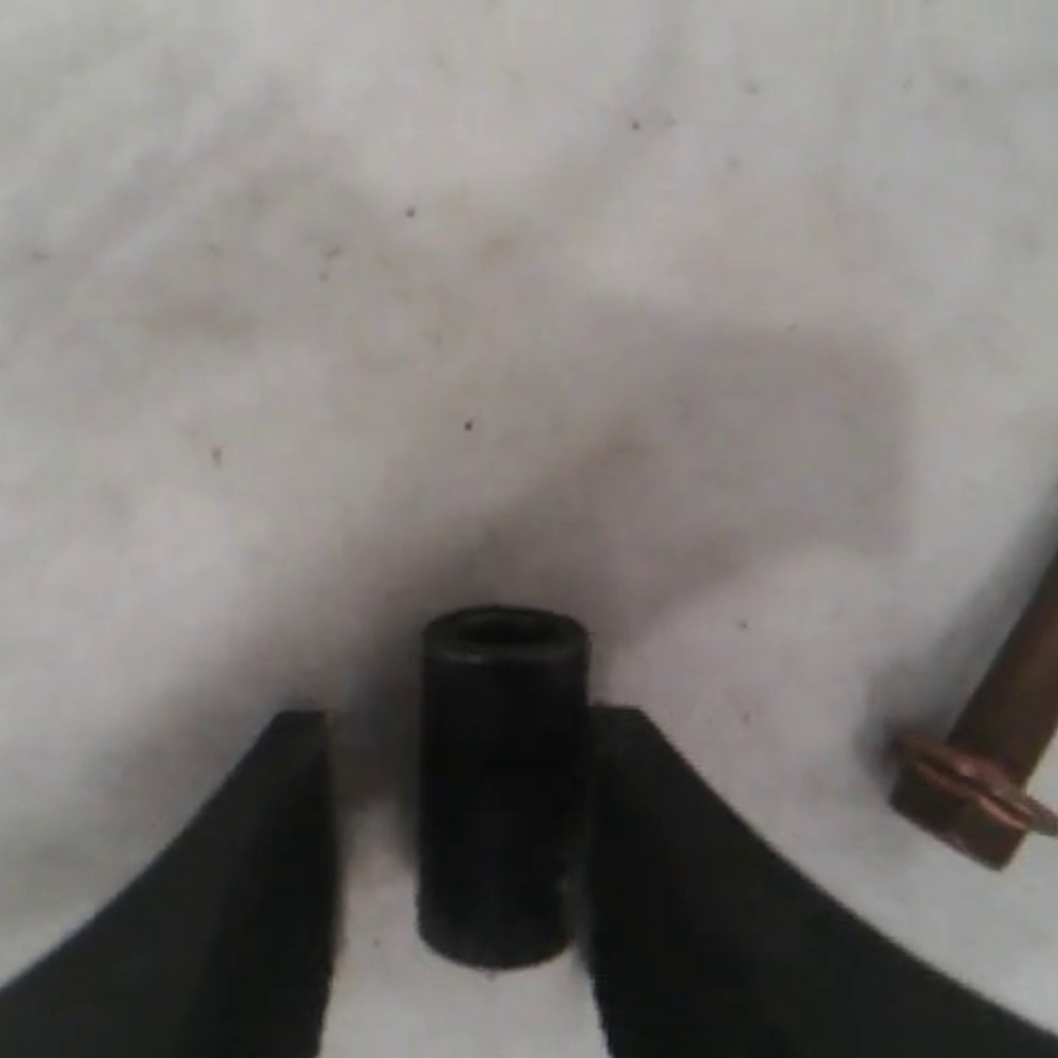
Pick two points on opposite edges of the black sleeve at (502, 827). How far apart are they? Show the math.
Real size ≈ 3.7 cm
Edges: (500, 969), (506, 607)
Size in the image = √((506 − 500)² + (969 − 607)²) = 362 px
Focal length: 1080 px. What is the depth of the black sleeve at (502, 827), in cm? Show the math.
Distance = focal length × real size / size in the image = 1080 × 3.7 / 362 = 11.0 cm
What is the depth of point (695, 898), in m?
0.078
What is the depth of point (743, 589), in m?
0.128
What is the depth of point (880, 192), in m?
0.122
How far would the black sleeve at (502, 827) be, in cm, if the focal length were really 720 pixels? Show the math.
Distance = focal length × real size / size in the image = 720 × 3.7 / 362 = 7.4 cm
